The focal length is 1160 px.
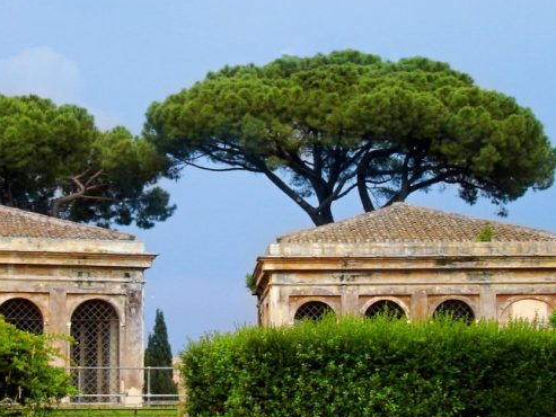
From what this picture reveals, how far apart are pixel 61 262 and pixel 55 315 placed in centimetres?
157

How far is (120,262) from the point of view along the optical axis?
3462cm

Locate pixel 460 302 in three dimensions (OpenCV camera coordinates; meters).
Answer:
(5.66, 2.93, 36.68)

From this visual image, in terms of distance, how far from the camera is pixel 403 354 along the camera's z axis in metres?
15.6

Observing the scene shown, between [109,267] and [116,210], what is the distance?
1860cm

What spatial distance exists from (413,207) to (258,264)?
615 cm

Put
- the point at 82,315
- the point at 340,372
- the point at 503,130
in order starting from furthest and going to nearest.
1. the point at 503,130
2. the point at 82,315
3. the point at 340,372

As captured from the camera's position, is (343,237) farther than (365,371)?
Yes

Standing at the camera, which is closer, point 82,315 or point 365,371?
point 365,371

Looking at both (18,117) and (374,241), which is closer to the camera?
(374,241)

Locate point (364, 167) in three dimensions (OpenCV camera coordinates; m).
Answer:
(3.67, -1.75, 49.88)

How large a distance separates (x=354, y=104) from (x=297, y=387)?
108 ft

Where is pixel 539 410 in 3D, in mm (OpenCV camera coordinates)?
(3469, 2694, 15775)

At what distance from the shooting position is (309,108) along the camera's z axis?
4860cm

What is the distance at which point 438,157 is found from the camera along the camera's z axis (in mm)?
48651

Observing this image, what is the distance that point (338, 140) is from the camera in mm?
48817

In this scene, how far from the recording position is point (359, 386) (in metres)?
15.5

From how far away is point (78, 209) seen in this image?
5207cm

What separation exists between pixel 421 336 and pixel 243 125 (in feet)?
110

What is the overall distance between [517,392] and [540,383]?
1.19 ft

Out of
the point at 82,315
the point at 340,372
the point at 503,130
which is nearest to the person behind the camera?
the point at 340,372

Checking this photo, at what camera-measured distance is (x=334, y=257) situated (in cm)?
3563

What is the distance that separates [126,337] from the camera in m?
34.4
